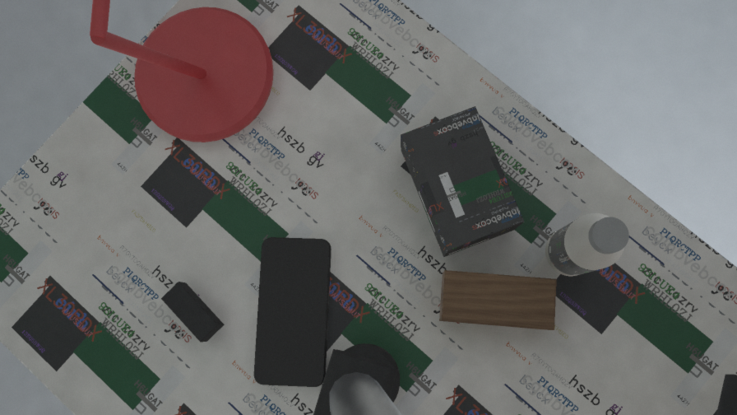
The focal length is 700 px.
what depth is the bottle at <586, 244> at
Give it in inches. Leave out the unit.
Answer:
24
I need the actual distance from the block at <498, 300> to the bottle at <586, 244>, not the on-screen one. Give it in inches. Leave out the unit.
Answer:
4
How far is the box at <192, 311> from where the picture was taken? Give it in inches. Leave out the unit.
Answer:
28
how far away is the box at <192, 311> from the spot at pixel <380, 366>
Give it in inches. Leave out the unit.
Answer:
10
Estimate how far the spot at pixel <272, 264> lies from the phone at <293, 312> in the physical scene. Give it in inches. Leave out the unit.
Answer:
2
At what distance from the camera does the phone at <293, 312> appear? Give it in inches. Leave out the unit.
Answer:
28
